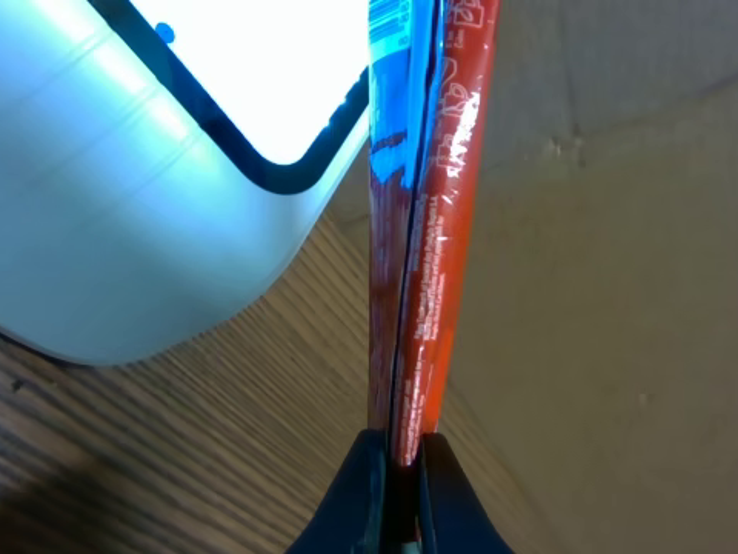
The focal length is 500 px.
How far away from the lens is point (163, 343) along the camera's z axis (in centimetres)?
11.2

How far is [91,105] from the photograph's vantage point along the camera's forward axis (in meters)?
0.081

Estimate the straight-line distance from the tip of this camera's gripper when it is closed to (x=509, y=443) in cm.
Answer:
30.3

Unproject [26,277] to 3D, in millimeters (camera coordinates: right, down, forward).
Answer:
(-66, 0, 101)

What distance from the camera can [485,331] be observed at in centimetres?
30.7

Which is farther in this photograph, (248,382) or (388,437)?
(248,382)

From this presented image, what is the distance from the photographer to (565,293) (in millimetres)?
273

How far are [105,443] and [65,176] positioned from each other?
70 mm

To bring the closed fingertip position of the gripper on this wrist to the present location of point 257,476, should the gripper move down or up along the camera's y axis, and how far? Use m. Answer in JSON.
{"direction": "down", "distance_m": 0.029}

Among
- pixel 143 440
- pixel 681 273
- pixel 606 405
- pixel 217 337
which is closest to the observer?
pixel 143 440

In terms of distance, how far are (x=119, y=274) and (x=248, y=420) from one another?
79 millimetres

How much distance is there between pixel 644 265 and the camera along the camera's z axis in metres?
0.249

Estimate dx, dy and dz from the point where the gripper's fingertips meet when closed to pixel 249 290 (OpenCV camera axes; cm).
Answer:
(-3.2, -3.2, 1.1)

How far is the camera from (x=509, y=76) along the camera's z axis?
8.04 inches

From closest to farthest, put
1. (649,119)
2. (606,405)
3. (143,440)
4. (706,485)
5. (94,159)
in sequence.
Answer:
(94,159) → (143,440) → (649,119) → (606,405) → (706,485)

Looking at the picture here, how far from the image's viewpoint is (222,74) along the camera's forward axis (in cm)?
9.5

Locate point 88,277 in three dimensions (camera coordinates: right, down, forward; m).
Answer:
(-0.055, 0.000, 0.102)

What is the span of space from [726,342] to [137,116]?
0.316 m

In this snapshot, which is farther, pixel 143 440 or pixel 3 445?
pixel 143 440

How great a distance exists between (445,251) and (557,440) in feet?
1.127

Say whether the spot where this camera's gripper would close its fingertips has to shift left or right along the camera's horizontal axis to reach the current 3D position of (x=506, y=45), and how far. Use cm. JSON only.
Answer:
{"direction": "right", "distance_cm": 4.8}

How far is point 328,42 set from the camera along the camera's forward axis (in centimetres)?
11.7

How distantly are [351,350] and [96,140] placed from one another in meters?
0.156

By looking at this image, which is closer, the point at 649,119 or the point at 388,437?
the point at 388,437

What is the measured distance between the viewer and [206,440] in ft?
0.489

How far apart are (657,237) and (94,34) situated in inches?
9.66

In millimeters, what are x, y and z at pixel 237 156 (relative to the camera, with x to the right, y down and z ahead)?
(-24, -23, 96)
